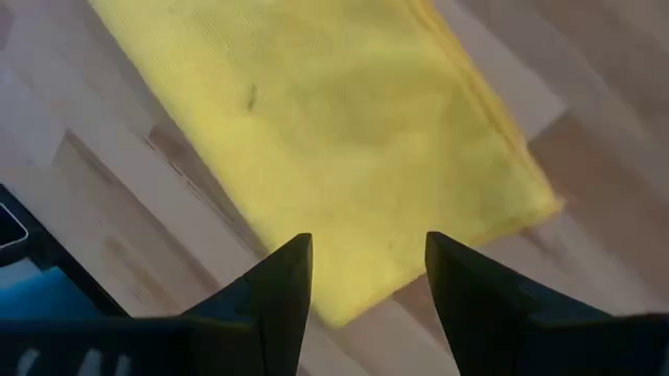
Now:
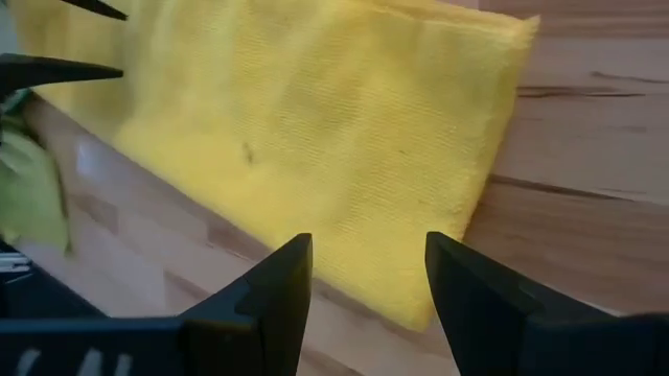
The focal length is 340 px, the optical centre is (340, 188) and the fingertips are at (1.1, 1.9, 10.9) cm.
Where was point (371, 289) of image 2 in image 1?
[321, 282]
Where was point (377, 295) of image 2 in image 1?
[322, 287]
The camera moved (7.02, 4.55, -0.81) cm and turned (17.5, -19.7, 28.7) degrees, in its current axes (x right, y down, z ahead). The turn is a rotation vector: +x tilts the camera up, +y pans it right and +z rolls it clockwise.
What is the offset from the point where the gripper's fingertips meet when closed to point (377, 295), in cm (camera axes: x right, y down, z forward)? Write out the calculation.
In image 1: (322, 287)
Lens distortion: small
With the camera's turn undone = (322, 287) rotated by (-17.5, 19.7, -28.7) degrees = (538, 386)
Disparity in x = 538 - 377 = 161 px
Pixels from centre = 538 - 340 = 198 px
Depth = (focal length * move right - pixels from centre * move ahead) / disparity = (340 * 7.02 - 198 * (-0.81)) / 161 = (2386.8 - (-160.38)) / 161 = 2547.18 / 161 = 15.8 cm
Right of the camera = (x - centre x) * depth / focal length = (377 - 340) * 15.8 / 340 = 1.7 cm
Down from the camera = (y - centre y) * depth / focal length = (295 - 188) * 15.8 / 340 = 5.0 cm
Offset = (right, down, depth) - fingertips = (1.7, 5.0, 15.8) - (1.1, 1.9, 10.9) = (0.6, 3.1, 4.9) cm
If I closed now, would that point be between the fingertips? no
